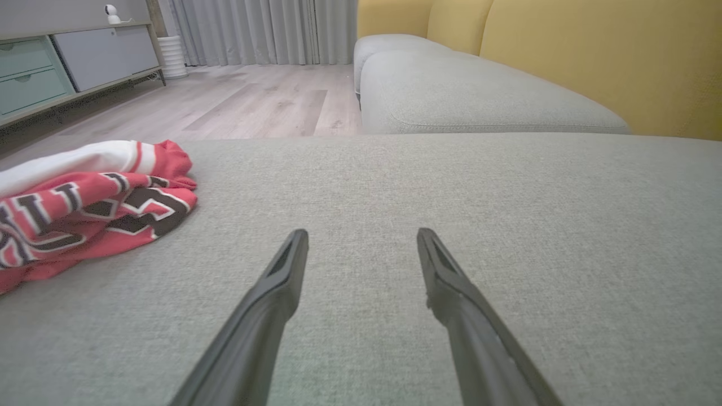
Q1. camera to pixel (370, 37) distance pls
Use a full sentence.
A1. Looking through the camera, pixel (370, 37) is about 84.8 in away.

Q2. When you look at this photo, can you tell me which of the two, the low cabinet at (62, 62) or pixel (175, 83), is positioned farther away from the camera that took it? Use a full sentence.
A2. Measured from the camera, the farther of the low cabinet at (62, 62) and pixel (175, 83) is pixel (175, 83).

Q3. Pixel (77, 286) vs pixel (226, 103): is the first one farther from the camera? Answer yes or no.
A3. no

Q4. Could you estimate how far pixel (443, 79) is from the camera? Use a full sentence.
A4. Relative to the camera, pixel (443, 79) sits at a depth of 28.8 in.

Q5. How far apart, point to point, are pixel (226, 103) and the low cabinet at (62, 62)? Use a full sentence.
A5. The distance of pixel (226, 103) from the low cabinet at (62, 62) is about 35.4 in.

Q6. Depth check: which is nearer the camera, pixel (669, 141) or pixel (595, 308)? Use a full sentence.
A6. Between pixel (595, 308) and pixel (669, 141), the nearer to the camera turns out to be pixel (595, 308).

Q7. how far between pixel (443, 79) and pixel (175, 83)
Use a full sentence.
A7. The segment joining pixel (443, 79) and pixel (175, 83) has a length of 106.6 in.

